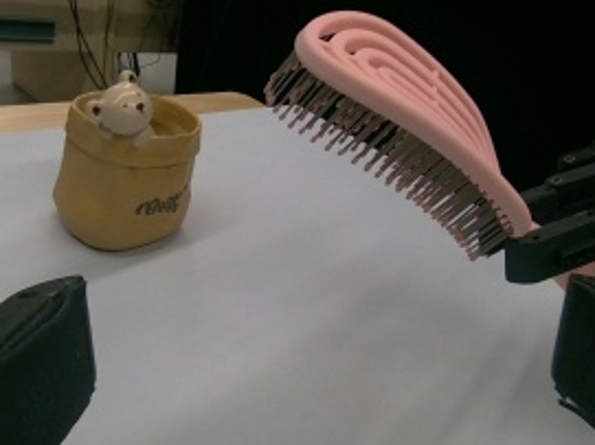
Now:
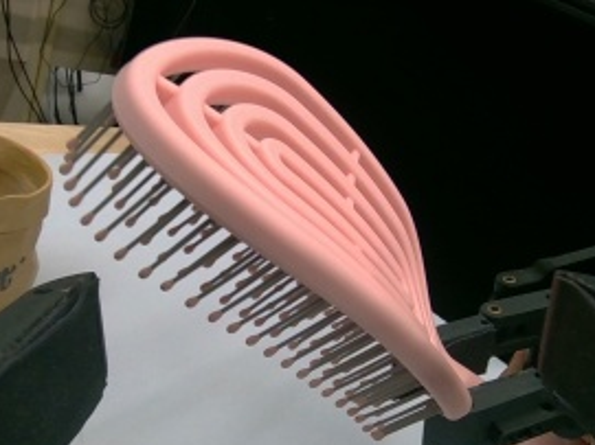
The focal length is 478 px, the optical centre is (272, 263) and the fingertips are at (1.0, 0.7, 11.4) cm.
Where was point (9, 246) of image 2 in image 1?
[178, 176]
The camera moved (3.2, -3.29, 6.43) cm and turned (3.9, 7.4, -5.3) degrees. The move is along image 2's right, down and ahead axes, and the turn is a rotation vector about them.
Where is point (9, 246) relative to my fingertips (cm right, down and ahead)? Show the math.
Same point in image 1: (178, 176)
Lens distortion: small
Corrected for the turn = (178, 176) rotated by (-3.9, -7.4, 5.3) degrees = (121, 196)
Disparity in x = 121 − 9 = 112 px
Pixels from centre = 121 − 272 = -151 px
Depth = (focal length × move right − pixels from centre × move ahead) ÷ disparity = (478 × 3.2 − (-151) × 6.43) ÷ 112 = (1529.6 − (-970.93)) ÷ 112 = 2500.53 ÷ 112 = 22.3 cm
Right of the camera = (x − centre x) × depth ÷ focal length = (9 − 272) × 22.3 ÷ 478 = -12.3 cm
Down from the camera = (y − centre y) × depth ÷ focal length = (246 − 263) × 22.3 ÷ 478 = -0.8 cm
From the fingertips = (right, down, depth) − fingertips = (-12.3, -0.8, 22.3) − (1.0, 0.7, 11.4) = (-13.3, -1.5, 10.9) cm
If I closed now, would that point be between the fingertips? no
